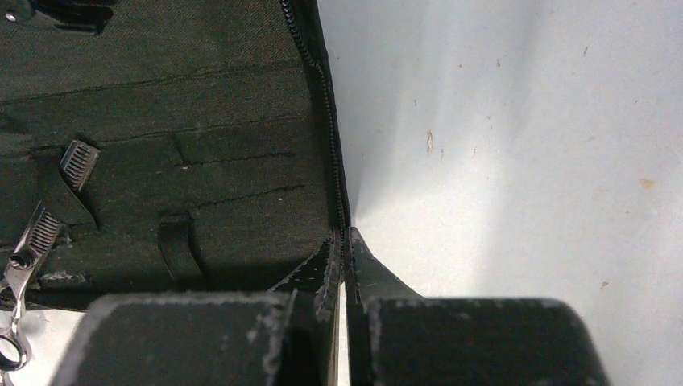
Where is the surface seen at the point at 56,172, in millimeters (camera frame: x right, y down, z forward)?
(-129, -10, 154)

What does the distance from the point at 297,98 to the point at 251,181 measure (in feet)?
0.14

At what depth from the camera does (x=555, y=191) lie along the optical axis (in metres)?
0.14

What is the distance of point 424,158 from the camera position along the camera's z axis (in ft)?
0.47

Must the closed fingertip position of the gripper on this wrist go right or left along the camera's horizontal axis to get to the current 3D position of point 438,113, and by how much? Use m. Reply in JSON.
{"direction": "right", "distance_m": 0.038}

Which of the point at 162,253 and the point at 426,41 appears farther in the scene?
the point at 162,253

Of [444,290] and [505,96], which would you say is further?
[444,290]

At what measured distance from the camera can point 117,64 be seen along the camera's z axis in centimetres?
13.6

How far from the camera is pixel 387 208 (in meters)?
0.15

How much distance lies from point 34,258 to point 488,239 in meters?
0.22

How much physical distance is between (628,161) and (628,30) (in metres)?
0.05

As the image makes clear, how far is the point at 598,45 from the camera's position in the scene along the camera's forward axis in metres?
0.12

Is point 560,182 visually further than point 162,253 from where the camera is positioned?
No

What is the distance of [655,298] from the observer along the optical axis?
0.518 ft

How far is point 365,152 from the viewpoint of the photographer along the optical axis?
14.6cm

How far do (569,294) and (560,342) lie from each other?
0.16m

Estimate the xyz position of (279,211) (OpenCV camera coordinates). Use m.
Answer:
(-0.029, 0.007, 0.156)

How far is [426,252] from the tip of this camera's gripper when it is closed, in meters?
0.04

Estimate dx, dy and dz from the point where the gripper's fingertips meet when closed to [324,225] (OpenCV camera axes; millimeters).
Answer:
(-8, -3, 8)

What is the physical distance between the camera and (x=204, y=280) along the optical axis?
6.65 inches

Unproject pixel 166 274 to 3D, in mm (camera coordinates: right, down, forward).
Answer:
(-88, 40, 170)

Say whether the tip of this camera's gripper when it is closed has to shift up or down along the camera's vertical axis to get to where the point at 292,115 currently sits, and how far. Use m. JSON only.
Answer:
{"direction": "up", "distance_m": 0.049}

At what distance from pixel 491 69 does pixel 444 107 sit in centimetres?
2.2

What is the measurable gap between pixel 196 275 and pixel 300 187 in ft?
0.23

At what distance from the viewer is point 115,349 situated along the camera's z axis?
0.03 meters
